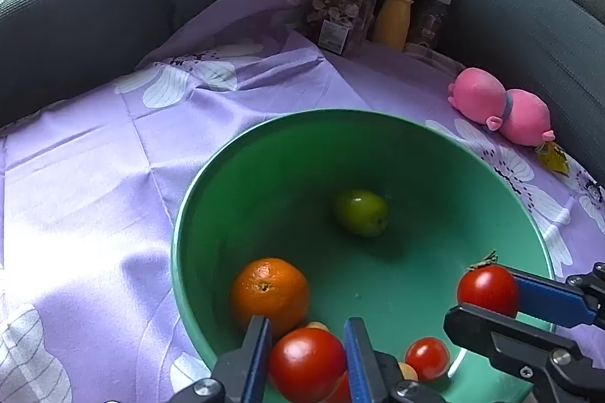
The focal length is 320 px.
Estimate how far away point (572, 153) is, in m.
0.44
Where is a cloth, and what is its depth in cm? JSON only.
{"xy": [47, 196], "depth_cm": 21.9}
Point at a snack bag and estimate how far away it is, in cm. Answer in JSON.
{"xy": [339, 12], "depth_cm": 39.9}
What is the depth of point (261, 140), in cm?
18.6
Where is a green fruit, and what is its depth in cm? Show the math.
Pixel: (360, 212)
Edges: (333, 209), (387, 216)
Size in the image = sqrt((387 - 333)^2 + (216 - 209)^2) = 54 px
True size ≈ 3.9 cm
Depth = focal length * true size / size in the image = 320 * 3.9 / 54 = 23.1 cm
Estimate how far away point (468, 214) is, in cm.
21.1
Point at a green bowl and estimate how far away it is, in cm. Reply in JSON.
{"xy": [225, 196], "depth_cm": 17.7}
